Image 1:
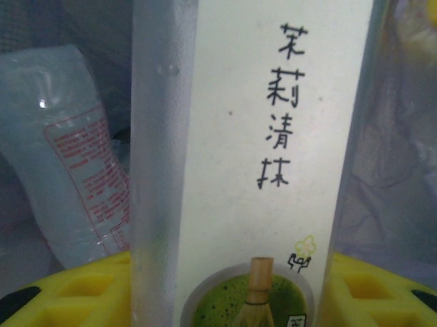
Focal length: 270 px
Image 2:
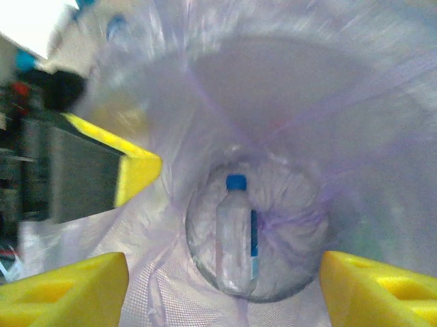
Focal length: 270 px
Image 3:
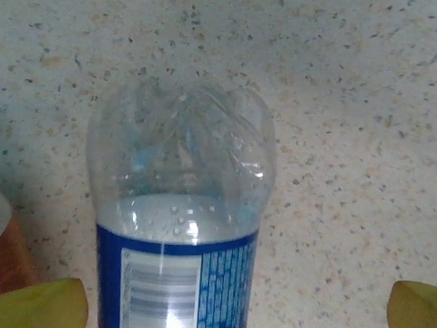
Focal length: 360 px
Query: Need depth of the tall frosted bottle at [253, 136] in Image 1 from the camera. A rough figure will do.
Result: about 5 cm
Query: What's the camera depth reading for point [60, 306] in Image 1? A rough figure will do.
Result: about 6 cm
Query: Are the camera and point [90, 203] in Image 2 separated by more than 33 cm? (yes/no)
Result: no
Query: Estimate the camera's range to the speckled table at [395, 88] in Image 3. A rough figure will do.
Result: about 16 cm
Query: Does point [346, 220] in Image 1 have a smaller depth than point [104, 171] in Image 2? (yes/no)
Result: no
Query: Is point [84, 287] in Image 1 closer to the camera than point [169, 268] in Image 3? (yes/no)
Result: yes
